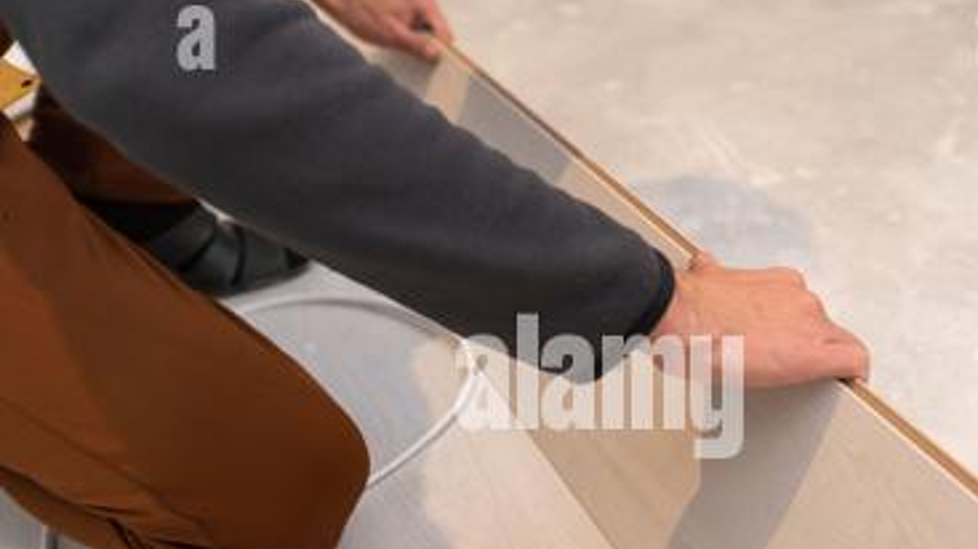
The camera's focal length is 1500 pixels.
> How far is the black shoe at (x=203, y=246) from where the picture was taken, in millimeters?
1360 mm
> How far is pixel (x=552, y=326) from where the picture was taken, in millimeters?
849 mm
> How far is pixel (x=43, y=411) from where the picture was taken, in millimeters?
972 mm
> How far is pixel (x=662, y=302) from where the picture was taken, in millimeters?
861 mm
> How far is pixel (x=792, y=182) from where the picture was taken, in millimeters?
1514 mm
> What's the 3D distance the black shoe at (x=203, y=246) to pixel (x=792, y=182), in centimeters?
58.0 cm
